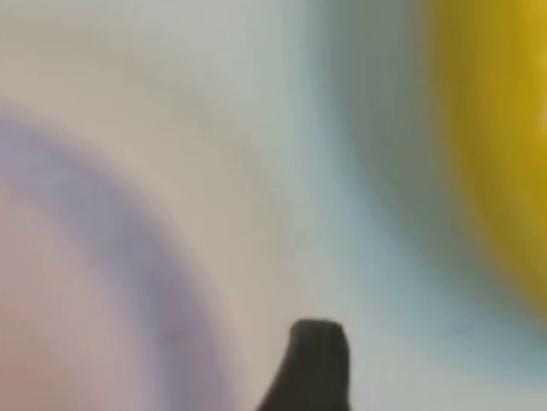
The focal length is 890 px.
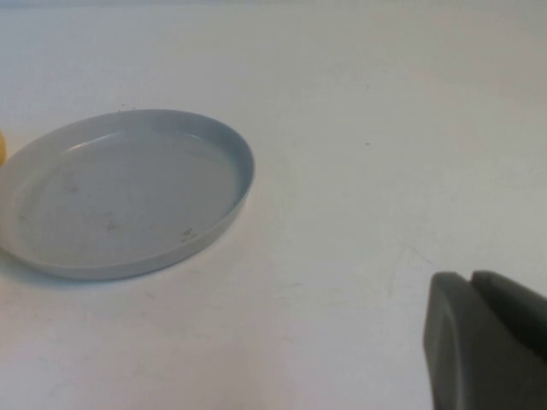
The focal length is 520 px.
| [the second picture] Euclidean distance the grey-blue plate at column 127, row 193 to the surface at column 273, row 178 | 4.1 in |
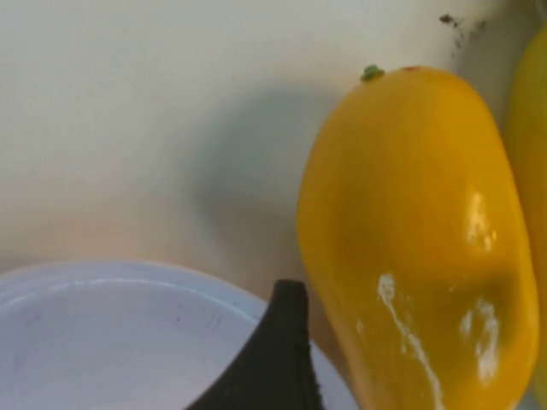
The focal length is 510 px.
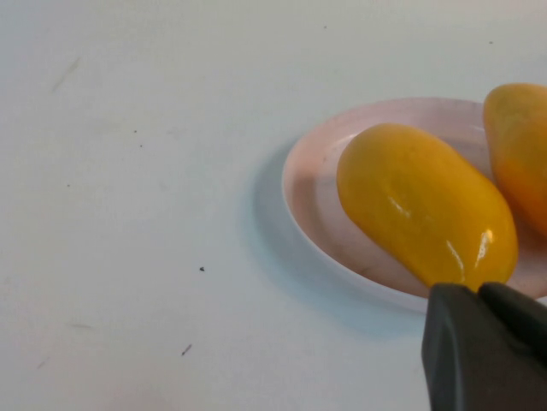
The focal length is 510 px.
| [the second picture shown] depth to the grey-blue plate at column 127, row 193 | 14.3 in |
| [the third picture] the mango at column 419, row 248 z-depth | 5.1 in |
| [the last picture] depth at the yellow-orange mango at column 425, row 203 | 9.5 in |
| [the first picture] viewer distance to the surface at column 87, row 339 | 9.1 in |
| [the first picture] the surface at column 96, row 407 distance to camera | 9.2 in |
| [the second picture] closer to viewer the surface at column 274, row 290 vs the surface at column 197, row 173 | The surface at column 274, row 290 |
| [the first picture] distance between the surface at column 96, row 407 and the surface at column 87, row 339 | 0.7 in |
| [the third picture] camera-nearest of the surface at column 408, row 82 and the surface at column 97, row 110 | The surface at column 408, row 82 |
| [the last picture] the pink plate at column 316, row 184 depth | 13.2 in |
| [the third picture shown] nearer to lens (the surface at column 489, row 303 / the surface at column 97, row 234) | The surface at column 489, row 303 |
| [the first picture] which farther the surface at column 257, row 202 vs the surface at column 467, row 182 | The surface at column 257, row 202 |
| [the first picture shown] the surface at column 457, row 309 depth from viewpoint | 9.1 in |
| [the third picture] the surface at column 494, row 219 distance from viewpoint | 5.1 in |
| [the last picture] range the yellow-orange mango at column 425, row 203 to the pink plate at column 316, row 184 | 4.1 in |
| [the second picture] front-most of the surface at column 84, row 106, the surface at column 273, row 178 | The surface at column 273, row 178 |
